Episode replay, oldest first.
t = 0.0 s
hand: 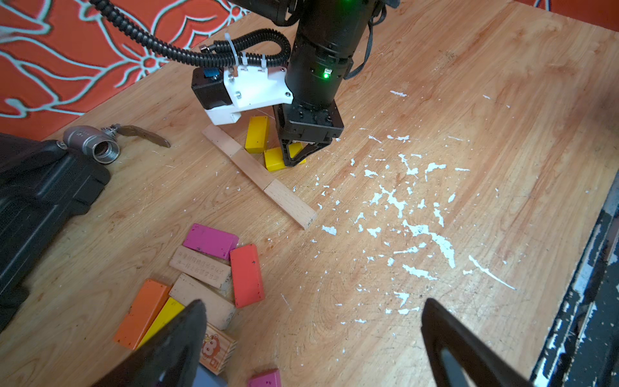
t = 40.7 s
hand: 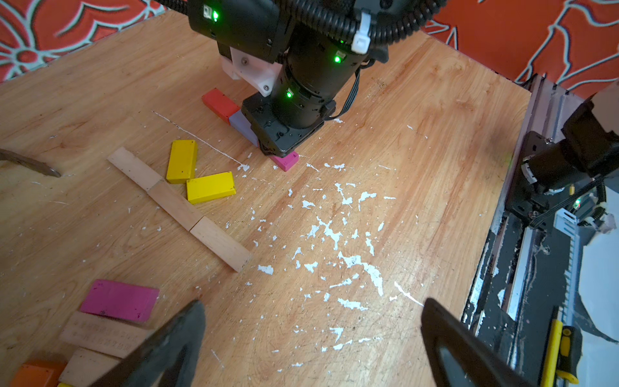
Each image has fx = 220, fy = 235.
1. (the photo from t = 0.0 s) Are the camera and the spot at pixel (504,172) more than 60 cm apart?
No
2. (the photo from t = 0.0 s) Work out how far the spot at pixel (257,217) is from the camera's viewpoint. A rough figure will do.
It's 29 cm away.
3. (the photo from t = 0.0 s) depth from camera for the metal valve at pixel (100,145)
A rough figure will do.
34 cm from the camera.
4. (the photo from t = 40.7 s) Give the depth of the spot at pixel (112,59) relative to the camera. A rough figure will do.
Maybe 37 cm.
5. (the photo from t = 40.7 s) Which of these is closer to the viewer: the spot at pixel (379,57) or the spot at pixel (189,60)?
The spot at pixel (379,57) is nearer.
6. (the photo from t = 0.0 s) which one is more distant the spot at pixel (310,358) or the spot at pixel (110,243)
The spot at pixel (110,243), I'd say.
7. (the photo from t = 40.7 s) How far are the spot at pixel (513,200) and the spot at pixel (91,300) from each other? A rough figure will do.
approx 57 cm
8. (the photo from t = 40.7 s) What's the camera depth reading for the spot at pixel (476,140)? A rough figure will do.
About 41 cm.
